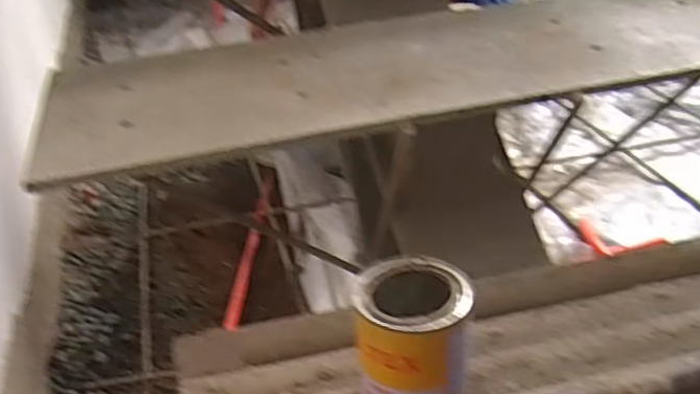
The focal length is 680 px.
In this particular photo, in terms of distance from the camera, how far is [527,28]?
0.78 meters

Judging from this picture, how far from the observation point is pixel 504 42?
0.74 metres

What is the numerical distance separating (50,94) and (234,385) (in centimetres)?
38.0

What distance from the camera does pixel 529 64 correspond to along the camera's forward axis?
69.6 cm

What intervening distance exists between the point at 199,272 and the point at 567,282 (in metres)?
1.02

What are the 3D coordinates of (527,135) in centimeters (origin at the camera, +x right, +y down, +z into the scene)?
(50.5, -16.4, 195.0)

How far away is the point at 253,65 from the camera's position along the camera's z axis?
2.431 ft

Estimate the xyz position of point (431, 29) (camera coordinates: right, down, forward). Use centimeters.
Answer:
(9.3, -18.3, 79.9)

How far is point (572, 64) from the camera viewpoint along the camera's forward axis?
2.268ft

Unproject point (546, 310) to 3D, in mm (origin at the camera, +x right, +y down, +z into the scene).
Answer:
(182, 106, 612)

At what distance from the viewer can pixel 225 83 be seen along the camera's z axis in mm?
709

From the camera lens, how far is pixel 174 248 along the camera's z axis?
1.54m

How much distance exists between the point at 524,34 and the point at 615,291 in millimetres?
302

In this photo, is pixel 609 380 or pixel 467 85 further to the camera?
pixel 467 85

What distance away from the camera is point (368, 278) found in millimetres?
497

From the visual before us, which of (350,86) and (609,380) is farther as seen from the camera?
(350,86)

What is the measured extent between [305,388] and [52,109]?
0.37 meters

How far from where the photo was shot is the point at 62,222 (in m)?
1.62

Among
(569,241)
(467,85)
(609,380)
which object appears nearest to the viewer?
(609,380)

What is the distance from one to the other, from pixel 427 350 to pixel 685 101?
1795mm

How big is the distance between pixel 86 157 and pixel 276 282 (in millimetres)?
892

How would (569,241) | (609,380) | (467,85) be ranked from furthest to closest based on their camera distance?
(569,241)
(467,85)
(609,380)
